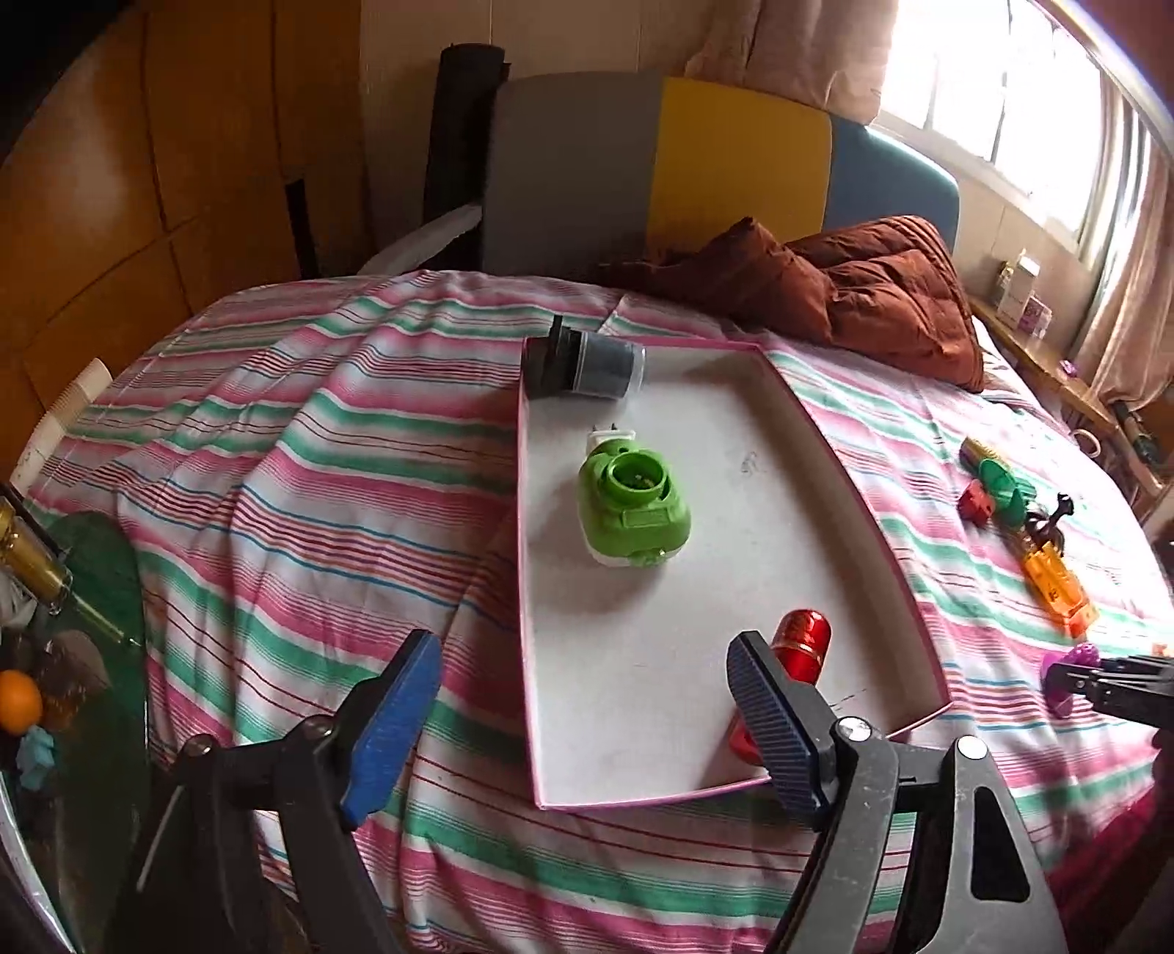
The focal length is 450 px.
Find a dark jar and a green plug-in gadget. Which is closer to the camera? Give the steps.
Dark jar: pixel (587, 362), depth: about 28.0 cm
Green plug-in gadget: pixel (632, 505), depth: about 20.2 cm
Comparison: 20.2 < 28.0
Answer: green plug-in gadget
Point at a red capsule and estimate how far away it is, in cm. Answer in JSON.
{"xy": [801, 638], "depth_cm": 16.8}
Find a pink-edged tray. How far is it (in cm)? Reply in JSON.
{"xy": [866, 514], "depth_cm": 21.9}
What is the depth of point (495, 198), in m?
0.834
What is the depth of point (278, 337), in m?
0.405
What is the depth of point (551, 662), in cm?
18.9
